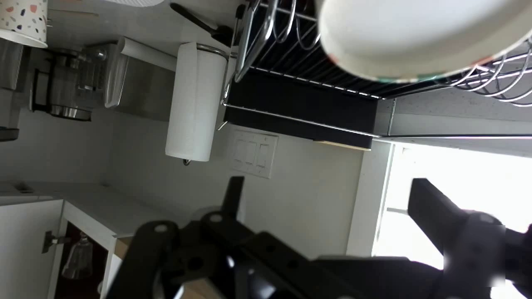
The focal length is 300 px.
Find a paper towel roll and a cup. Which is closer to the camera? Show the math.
Paper towel roll: pixel (195, 104), depth ≈ 76.3 cm
Cup: pixel (23, 21), depth ≈ 52.5 cm
Compare the depths: 52.5 < 76.3
Answer: cup
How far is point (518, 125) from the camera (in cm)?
52.3
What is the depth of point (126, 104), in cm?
89.6
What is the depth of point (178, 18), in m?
0.61
